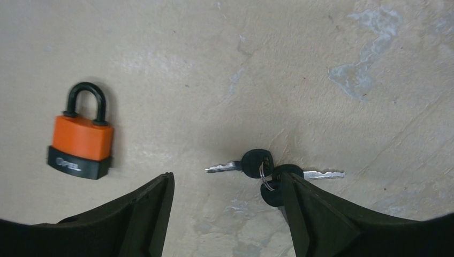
- Does the right half of the photo contain less or more of the padlock than the left half?
- less
- Suppose a coordinate system puts the padlock at a lower x than the key at pixel (256, 164). Toward which image side, left or right, does x increase?
- right
